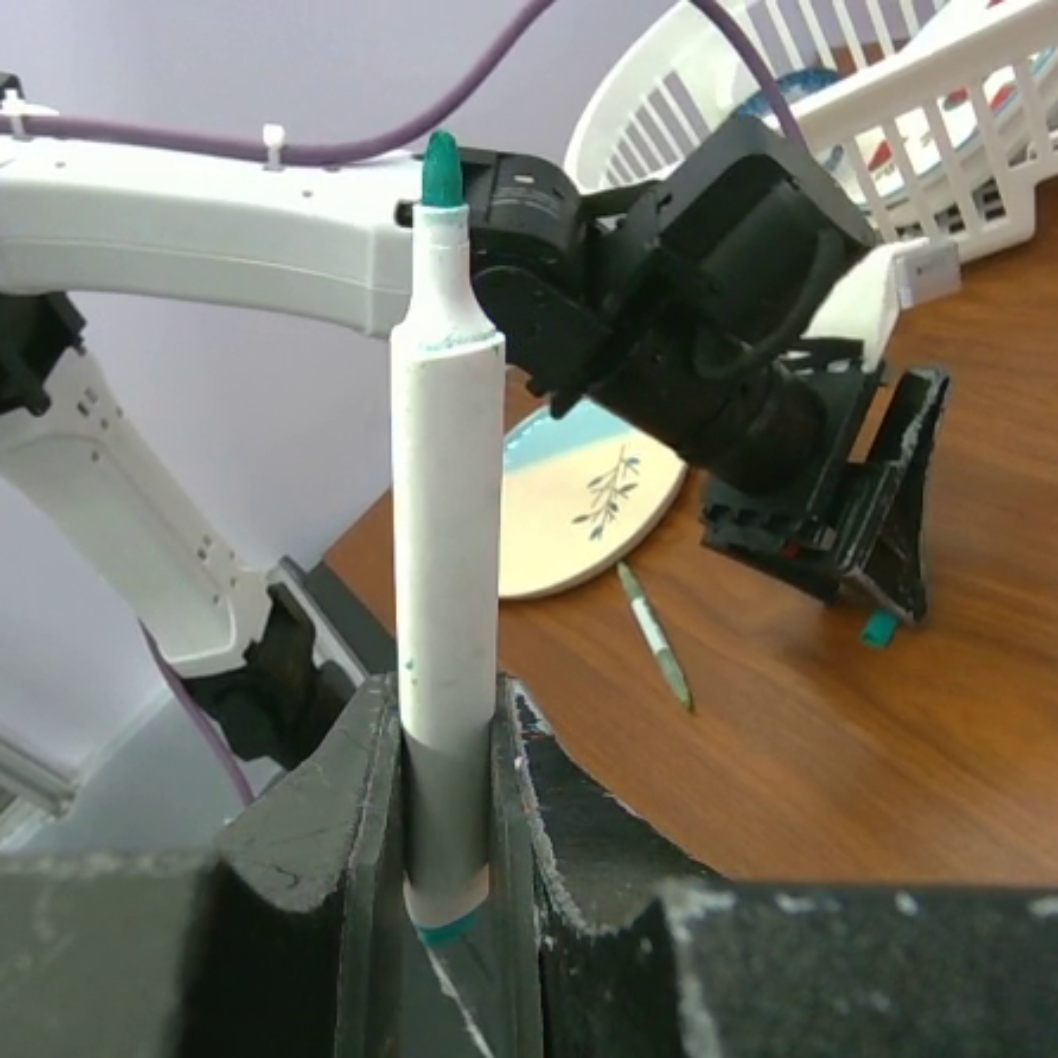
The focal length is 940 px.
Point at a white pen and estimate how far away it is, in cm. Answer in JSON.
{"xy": [447, 345], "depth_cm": 9.9}
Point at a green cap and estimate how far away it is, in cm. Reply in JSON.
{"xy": [442, 160], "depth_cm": 9.3}
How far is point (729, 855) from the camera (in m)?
0.449
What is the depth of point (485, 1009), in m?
0.469
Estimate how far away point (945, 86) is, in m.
0.493
